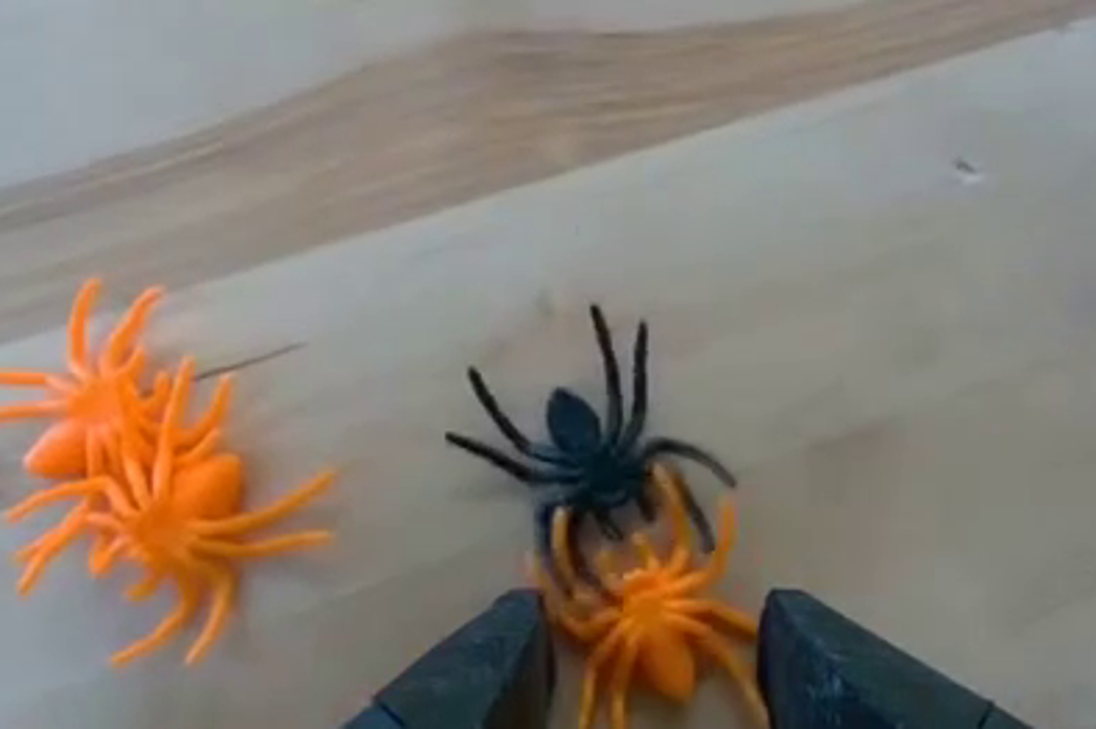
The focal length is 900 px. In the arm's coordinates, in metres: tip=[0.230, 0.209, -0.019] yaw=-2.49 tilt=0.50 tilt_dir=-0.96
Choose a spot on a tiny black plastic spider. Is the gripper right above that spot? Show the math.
Tiny black plastic spider: at (593, 460)
Going straight down, the gripper lands at: (668, 638)
Error right in the image ≈ -0.009 m
Error up in the image ≈ 0.021 m
Image right, in the arm's axes = (cos(yaw), sin(yaw)) = (cos(-2.49), sin(-2.49)) = (-0.795, -0.606)
Image up, in the arm's axes = (-sin(yaw), cos(yaw)) = (0.606, -0.795)
Move = error right * image right + error up * image up = -0.009 * (-0.795, -0.606) + 0.021 * (0.606, -0.795) = (0.020, -0.011) m
Target = tip + move = (0.230, 0.209) + (0.020, -0.011) = (0.250, 0.198) m
Distance to move = sqrt(0.020^2 + (-0.011)^2) = 0.023 m
Lined up (within 0.02 m)? 0.023 >= 0.02, so no
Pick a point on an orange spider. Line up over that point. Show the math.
Orange spider: at (649, 616)
Going straight down, the gripper lands at: (668, 638)
Error right in the image ≈ -0.003 m
Error up in the image ≈ 0.003 m
Image right, in the arm's axes = (cos(yaw), sin(yaw)) = (cos(-2.49), sin(-2.49)) = (-0.795, -0.606)
Image up, in the arm's axes = (-sin(yaw), cos(yaw)) = (0.606, -0.795)
Move = error right * image right + error up * image up = -0.003 * (-0.795, -0.606) + 0.003 * (0.606, -0.795) = (0.004, -0.001) m
Target = tip + move = (0.230, 0.209) + (0.004, -0.001) = (0.234, 0.208) m
Distance to move = sqrt(0.004^2 + (-0.001)^2) = 0.004 m
Lined up already (within 0.02 m)? 0.004 < 0.02, so yes
